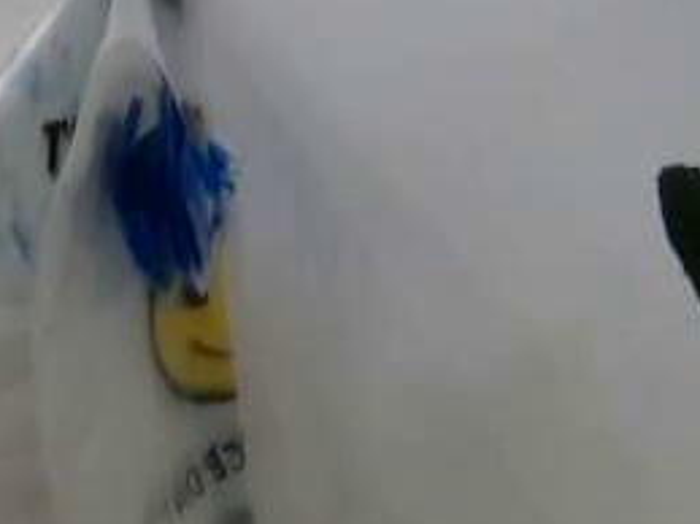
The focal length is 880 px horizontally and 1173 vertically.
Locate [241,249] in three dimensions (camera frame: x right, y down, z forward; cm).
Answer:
(-6.6, -0.5, 52.5)

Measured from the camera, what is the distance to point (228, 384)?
1.740ft

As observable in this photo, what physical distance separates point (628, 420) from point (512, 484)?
6.9 centimetres

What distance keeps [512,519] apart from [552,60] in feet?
0.650

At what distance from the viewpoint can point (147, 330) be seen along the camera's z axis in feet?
1.547

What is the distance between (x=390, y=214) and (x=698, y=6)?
17.9 centimetres

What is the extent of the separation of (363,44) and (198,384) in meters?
0.176

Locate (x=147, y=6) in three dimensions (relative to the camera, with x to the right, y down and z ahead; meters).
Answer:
(-0.098, -0.092, 0.411)

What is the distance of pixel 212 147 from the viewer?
51.3 centimetres

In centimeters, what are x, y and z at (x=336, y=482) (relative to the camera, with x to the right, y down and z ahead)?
(-1.1, 9.9, 54.3)

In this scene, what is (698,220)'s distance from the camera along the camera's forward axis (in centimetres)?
12.0

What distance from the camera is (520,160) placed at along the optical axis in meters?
0.505

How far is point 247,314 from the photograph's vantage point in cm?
53.1

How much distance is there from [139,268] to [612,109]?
0.261 metres

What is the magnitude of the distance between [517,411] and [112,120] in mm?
269

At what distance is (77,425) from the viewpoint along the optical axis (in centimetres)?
40.6

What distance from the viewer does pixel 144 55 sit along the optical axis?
38.0 centimetres

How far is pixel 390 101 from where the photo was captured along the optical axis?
19.91 inches
